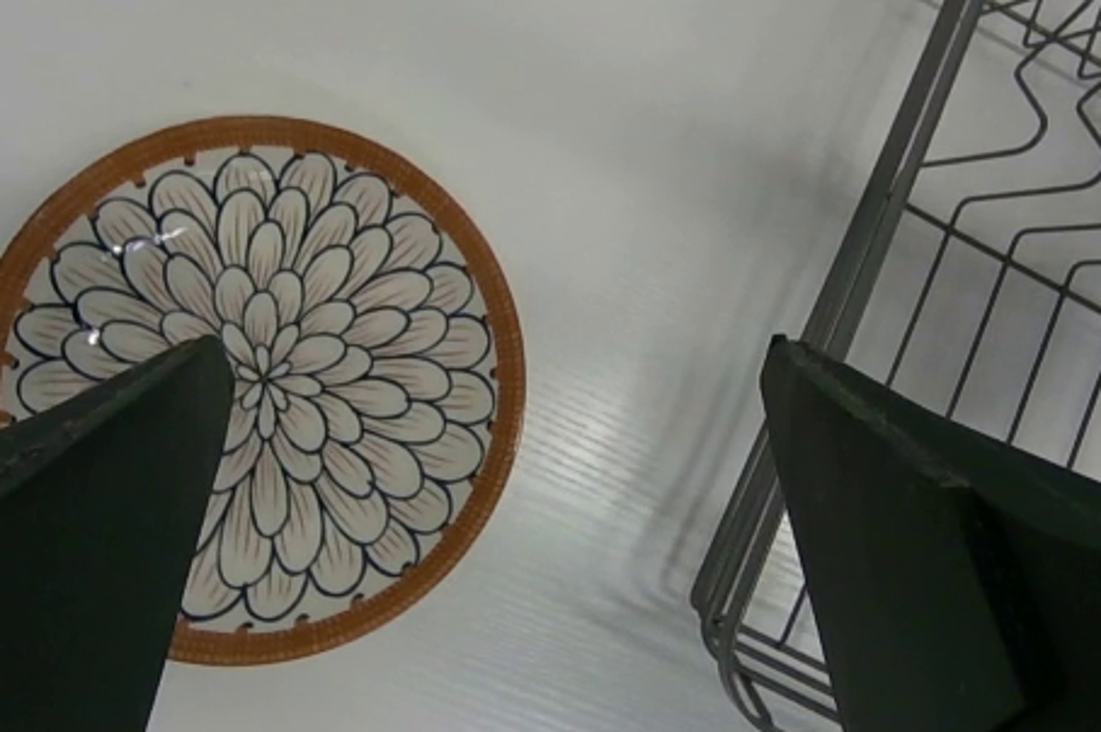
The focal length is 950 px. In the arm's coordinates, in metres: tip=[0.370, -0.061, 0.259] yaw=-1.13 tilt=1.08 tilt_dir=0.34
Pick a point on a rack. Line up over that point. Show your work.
Rack: pixel (1097, 124)
Going straight down, the gripper lands at: (408, 412)
Gap right in the image: about 0.328 m
Gap up in the image: about 0.135 m
Image right, in the arm's axes = (cos(yaw), sin(yaw)) = (cos(-1.13), sin(-1.13)) = (0.427, -0.904)
Image up, in the arm's axes = (-sin(yaw), cos(yaw)) = (0.904, 0.427)
Move = gap right * image right + gap up * image up = 0.328 * (0.427, -0.904) + 0.135 * (0.904, 0.427) = (0.262, -0.239) m
Goal = tip + move = (0.370, -0.061) + (0.262, -0.239) = (0.632, -0.300) m
Distance to move = sqrt(0.262^2 + (-0.239)^2) = 0.355 m
Already lined up (within 0.02 m)? 0.355 >= 0.02, so no
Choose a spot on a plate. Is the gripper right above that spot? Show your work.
Plate: pixel (272, 233)
Going straight down, the gripper lands at: (408, 412)
Gap right in the image: about -0.056 m
Gap up in the image: about 0.072 m
Image right, in the arm's axes = (cos(yaw), sin(yaw)) = (cos(-1.13), sin(-1.13)) = (0.427, -0.904)
Image up, in the arm's axes = (-sin(yaw), cos(yaw)) = (0.904, 0.427)
Move = gap right * image right + gap up * image up = -0.056 * (0.427, -0.904) + 0.072 * (0.904, 0.427) = (0.041, 0.081) m
Goal = tip + move = (0.370, -0.061) + (0.041, 0.081) = (0.411, 0.020) m
Distance to move = sqrt(0.041^2 + 0.081^2) = 0.091 m
Lined up (within 0.02 m)? 0.091 >= 0.02, so no
